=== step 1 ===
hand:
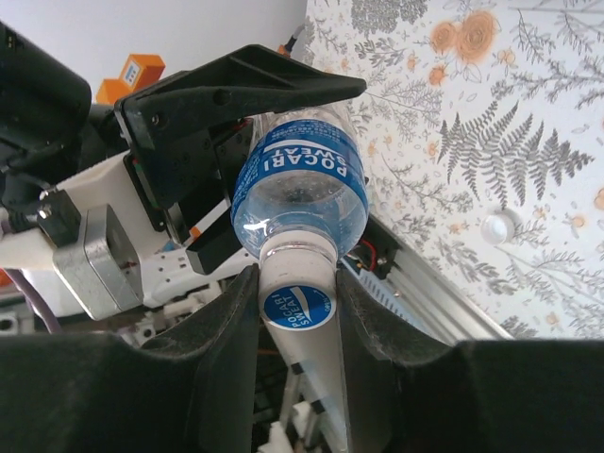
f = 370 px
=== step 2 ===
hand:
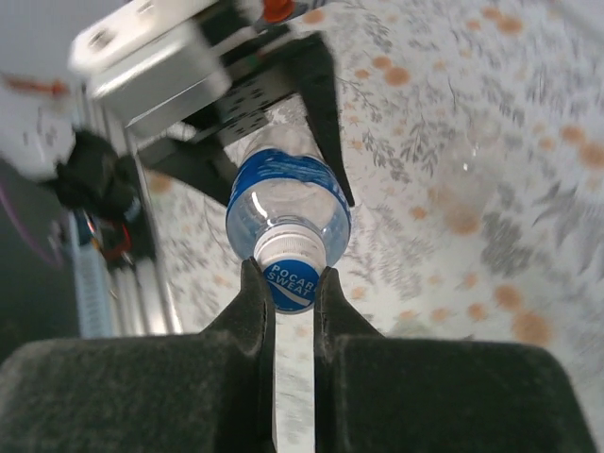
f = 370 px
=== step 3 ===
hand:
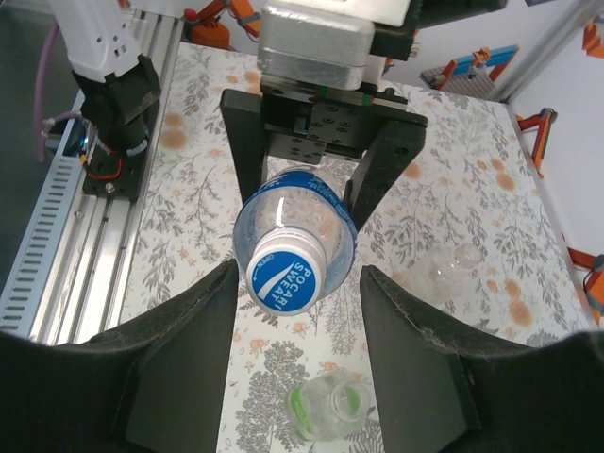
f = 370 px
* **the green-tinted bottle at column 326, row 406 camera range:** 13 inches
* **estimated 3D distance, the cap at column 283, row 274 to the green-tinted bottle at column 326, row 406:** 9 inches
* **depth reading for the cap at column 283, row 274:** 5 inches
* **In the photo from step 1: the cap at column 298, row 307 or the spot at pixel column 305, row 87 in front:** The cap at column 298, row 307
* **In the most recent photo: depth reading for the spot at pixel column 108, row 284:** 18 inches
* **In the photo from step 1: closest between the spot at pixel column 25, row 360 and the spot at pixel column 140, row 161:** The spot at pixel column 25, row 360
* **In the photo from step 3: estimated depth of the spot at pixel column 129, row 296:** 18 inches
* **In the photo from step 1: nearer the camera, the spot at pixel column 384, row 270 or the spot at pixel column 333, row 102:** The spot at pixel column 333, row 102
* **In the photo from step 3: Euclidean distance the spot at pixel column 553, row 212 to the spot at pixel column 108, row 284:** 31 inches
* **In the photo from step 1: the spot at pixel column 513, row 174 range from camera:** 14 inches
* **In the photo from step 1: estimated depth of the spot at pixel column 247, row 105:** 8 inches
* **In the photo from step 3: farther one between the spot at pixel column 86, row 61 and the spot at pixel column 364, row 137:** The spot at pixel column 86, row 61
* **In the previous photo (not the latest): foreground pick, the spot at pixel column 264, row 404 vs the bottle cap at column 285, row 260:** The spot at pixel column 264, row 404
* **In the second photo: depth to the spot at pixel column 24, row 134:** 15 inches
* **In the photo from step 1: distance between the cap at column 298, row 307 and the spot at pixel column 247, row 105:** 4 inches
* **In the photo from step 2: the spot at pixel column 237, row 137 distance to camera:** 10 inches
